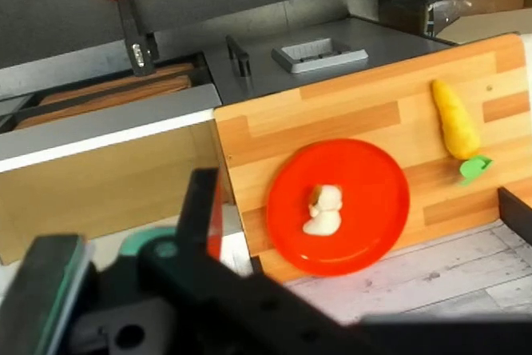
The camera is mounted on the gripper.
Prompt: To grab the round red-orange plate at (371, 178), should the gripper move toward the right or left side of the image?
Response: Right.

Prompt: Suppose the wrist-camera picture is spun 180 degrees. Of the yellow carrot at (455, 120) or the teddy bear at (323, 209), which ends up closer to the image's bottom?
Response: The yellow carrot.

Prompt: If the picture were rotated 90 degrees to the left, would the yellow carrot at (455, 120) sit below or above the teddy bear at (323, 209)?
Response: Above.

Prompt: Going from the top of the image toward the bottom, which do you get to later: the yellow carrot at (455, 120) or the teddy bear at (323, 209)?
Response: The teddy bear.

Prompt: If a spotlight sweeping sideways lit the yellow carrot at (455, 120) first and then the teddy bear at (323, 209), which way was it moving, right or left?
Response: Left.

